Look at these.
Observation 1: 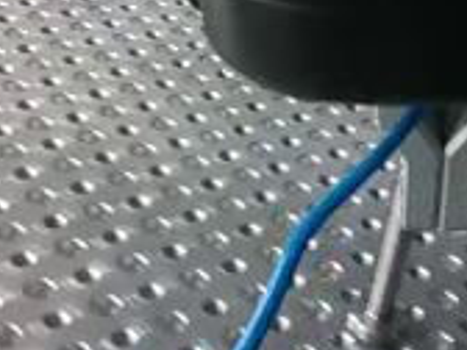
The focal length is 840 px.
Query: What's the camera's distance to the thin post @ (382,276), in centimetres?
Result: 24.8
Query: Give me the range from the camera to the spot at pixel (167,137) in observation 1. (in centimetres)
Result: 33.7
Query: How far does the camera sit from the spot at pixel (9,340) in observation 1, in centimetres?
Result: 25.2
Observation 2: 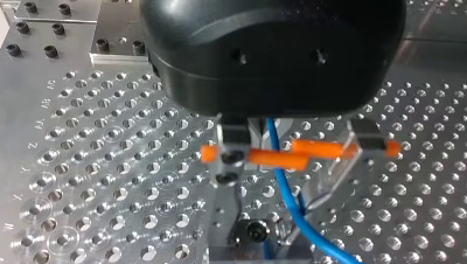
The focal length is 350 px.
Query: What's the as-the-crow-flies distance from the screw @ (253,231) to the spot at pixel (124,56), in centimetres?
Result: 25.0
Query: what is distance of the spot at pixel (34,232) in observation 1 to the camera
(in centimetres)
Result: 28.6
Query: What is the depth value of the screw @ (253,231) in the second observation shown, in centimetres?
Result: 9.8
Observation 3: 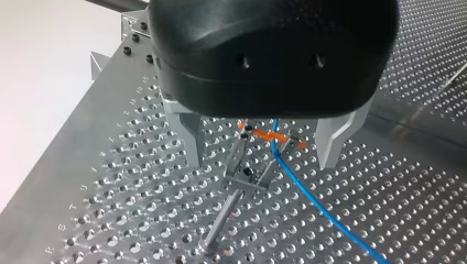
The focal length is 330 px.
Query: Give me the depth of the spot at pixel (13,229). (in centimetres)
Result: 27.1
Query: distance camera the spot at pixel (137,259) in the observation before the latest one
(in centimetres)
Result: 20.9
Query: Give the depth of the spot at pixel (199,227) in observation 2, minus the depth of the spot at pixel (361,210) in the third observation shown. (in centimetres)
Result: -15.3
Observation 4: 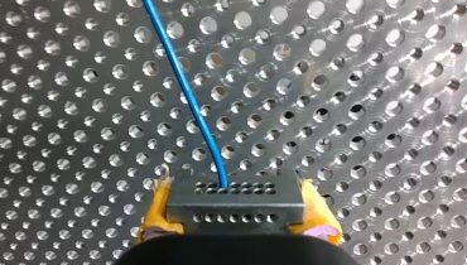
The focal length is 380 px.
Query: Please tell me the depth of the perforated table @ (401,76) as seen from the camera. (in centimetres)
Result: 21.5
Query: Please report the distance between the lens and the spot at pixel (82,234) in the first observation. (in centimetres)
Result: 28.7
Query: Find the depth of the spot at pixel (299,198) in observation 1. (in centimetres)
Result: 31.3
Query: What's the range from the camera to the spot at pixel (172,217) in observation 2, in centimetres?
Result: 22.8
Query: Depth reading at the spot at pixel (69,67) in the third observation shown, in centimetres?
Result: 42.8
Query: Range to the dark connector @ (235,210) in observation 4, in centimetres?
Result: 11.3
